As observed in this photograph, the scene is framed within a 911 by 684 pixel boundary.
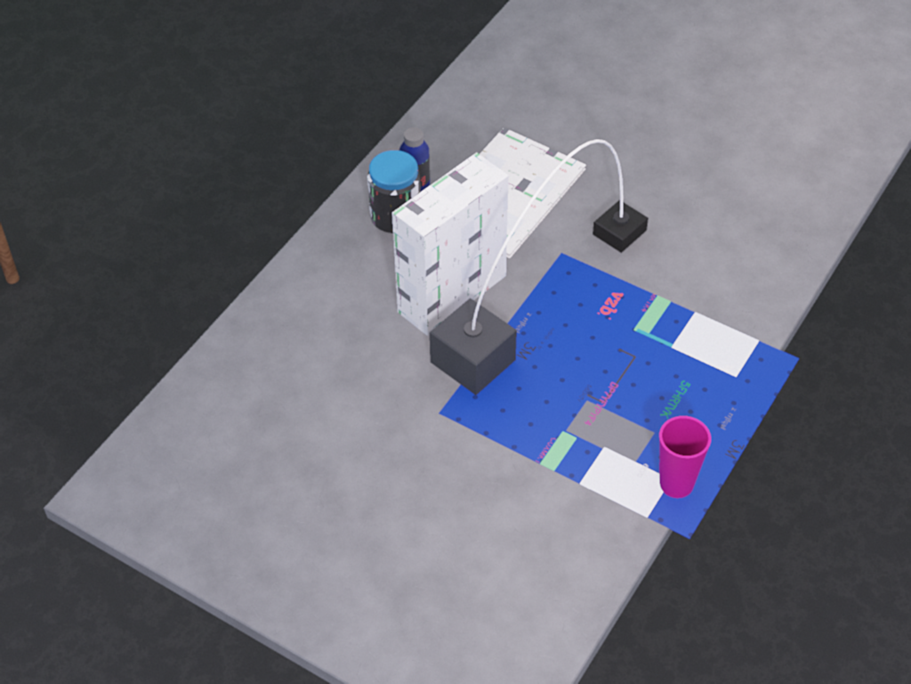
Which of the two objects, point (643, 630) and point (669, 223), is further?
point (643, 630)

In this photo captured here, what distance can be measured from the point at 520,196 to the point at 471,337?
13.83 inches

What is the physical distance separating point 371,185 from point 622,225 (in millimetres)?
387

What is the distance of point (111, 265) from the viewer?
3.473 metres

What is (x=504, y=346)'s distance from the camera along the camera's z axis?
2.233 meters

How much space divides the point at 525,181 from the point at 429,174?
15.3 cm

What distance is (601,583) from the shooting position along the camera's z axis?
6.760ft

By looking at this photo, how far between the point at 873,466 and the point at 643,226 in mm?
984

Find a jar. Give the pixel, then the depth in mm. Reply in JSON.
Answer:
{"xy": [391, 186], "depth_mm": 2362}

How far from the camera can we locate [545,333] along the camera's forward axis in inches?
91.37

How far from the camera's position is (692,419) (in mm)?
2087

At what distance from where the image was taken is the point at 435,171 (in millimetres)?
2530

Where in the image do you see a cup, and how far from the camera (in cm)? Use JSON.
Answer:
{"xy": [681, 454], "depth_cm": 214.1}

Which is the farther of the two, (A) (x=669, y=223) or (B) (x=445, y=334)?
(A) (x=669, y=223)

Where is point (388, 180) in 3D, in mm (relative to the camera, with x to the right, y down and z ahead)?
(-101, -242, 2363)

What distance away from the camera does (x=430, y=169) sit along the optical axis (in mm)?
2532

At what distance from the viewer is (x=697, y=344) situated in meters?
2.306

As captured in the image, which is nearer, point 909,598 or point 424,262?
point 424,262

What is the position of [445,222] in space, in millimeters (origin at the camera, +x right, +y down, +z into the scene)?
(-14, -165, 2168)
